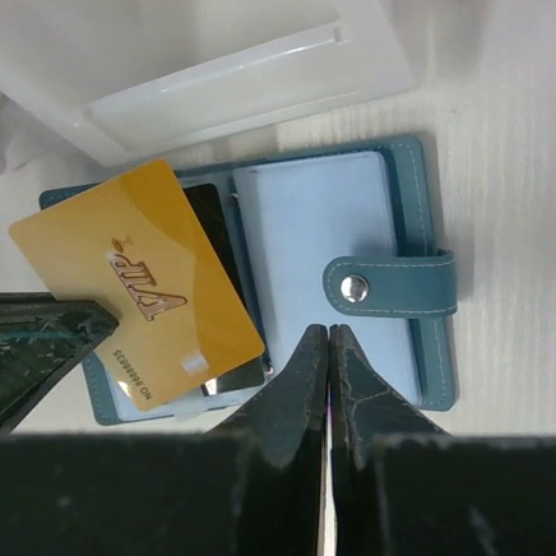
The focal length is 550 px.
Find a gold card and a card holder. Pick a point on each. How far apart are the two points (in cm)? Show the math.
Gold card: at (116, 250), depth ≈ 18.6 cm
Card holder: at (375, 273), depth ≈ 18.6 cm
Gap across the image ≈ 8.8 cm
Depth gap = 18.6 − 18.6 = 0.0 cm
Distance = √(gap across the image² + depth gap²) = √(8.8² + 0.0²) = 8.8 cm
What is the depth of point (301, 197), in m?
0.203
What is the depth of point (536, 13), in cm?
16.6
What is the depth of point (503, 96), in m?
0.176
